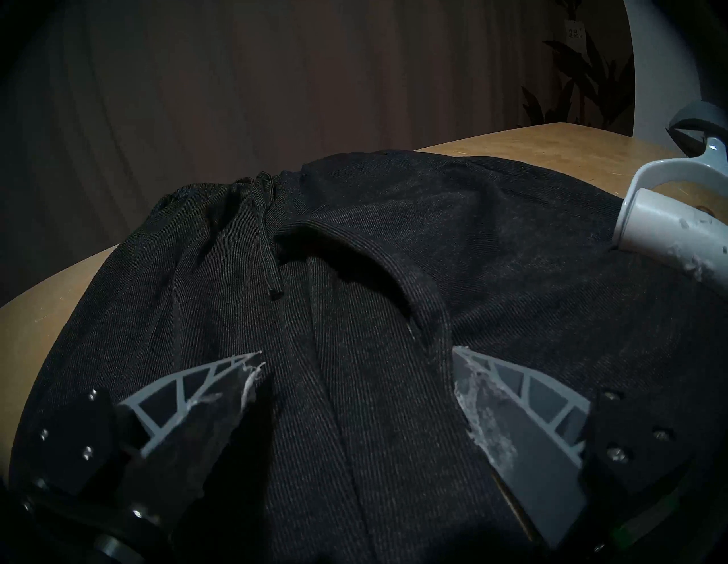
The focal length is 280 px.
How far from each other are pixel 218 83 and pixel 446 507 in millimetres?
1115

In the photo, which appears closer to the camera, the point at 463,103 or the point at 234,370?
the point at 234,370

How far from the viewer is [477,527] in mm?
68

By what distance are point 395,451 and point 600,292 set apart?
134mm

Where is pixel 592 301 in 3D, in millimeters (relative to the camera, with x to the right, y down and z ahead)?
(120, 11, 128)

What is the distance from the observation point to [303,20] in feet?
2.474

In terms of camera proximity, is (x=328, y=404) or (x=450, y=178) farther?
(x=450, y=178)

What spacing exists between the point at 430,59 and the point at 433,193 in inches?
38.91

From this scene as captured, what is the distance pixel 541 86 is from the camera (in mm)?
1066

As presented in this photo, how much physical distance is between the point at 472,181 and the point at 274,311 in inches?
8.51

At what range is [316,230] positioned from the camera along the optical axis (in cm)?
16.7

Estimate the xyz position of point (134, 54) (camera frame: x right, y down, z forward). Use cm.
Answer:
(-70.2, -70.5, 63.0)

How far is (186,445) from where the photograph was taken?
0.064 metres

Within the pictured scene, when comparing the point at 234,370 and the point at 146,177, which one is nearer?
the point at 234,370

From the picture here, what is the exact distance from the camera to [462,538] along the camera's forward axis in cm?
6.7

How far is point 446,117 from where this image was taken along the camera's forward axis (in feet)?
3.391

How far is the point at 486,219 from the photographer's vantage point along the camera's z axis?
0.204m

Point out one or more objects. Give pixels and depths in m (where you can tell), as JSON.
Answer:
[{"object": "roll", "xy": [670, 233]}, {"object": "crotch", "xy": [358, 350], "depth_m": 0.130}]
